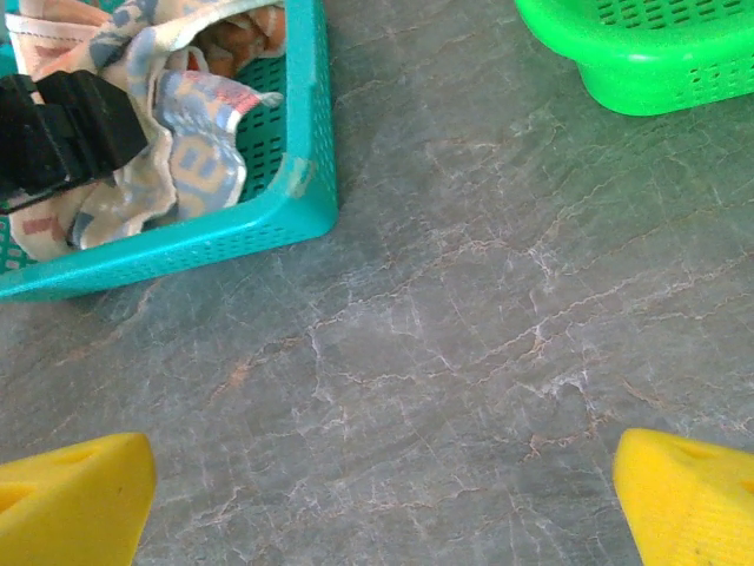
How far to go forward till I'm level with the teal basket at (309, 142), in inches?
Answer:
5.6 in
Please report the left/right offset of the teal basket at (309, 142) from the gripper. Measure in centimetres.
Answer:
Left 3.3 cm
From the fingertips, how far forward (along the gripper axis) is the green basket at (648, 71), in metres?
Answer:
0.119 m
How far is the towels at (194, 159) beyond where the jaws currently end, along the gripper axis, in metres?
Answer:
0.256 m
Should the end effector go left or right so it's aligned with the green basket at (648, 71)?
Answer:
Right
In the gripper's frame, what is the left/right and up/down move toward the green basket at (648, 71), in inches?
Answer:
Right 3.9 in, up 2.7 in
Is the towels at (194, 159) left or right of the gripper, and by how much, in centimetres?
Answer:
Left 13.1 cm
